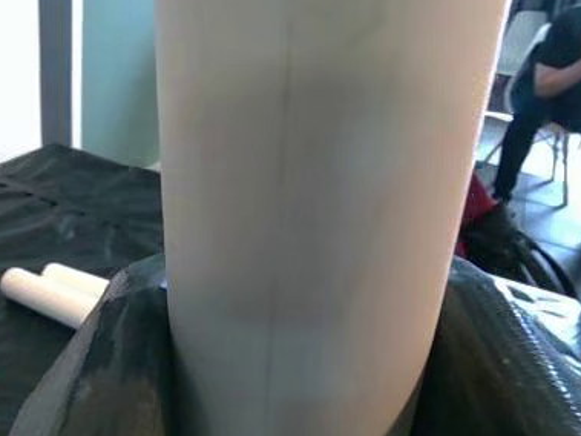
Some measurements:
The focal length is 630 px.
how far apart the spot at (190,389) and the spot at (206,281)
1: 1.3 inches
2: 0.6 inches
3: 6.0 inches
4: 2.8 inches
2: 0.6 inches
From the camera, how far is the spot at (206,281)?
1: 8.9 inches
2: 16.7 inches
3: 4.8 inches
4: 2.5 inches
4: 2.5 inches
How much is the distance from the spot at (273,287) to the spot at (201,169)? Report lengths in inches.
0.5 inches
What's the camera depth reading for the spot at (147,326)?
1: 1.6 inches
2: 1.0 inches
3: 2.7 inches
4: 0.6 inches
3: 2.7 inches
